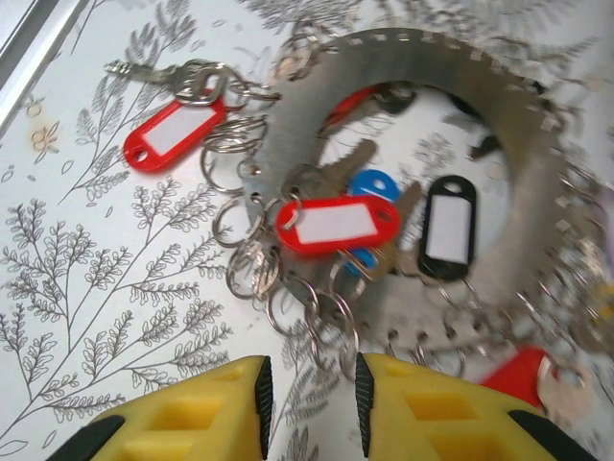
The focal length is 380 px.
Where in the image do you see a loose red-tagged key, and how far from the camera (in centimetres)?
177,130, 16 cm
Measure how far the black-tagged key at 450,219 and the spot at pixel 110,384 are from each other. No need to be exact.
15 cm or so.
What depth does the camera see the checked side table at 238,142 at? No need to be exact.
I can't spot any checked side table.
